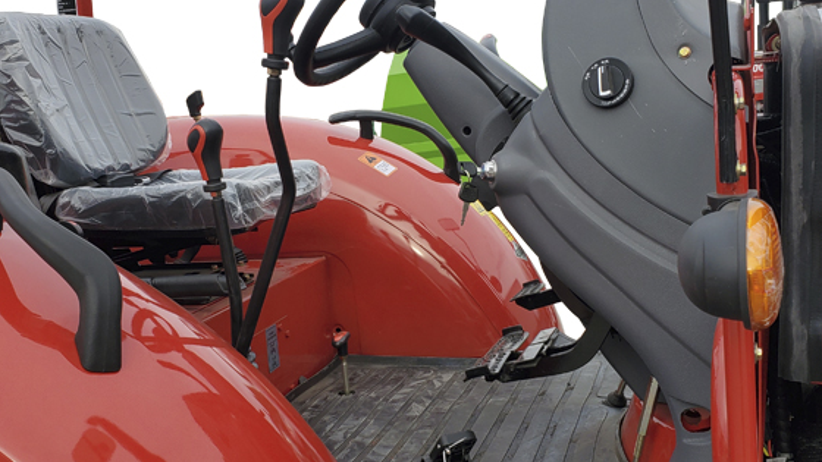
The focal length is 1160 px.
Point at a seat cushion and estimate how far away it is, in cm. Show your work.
Location: (191, 200)
Endpoints: (53, 211), (329, 185)
Apparent size = √((329 − 53)² + (211 − 185)²) = 277 px
Actual size ≈ 52.8 cm
Distance = focal length × actual size ÷ apparent size = 1160 × 52.8 ÷ 277 = 221.1 cm
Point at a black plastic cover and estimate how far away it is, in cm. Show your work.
Location: (803, 188)
Endpoints: (803, 379), (806, 6)
Apparent size = √((806 − 803)² + (379 − 6)²) = 373 px
Actual size ≈ 43.6 cm
Distance = focal length × actual size ÷ apparent size = 1160 × 43.6 ÷ 373 = 135.6 cm
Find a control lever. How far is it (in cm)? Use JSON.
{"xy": [273, 63], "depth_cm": 182.1}
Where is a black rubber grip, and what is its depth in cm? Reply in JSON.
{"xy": [60, 260], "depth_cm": 136.8}
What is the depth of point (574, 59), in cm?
161.7
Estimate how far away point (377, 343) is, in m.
2.637
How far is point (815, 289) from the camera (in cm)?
136.6
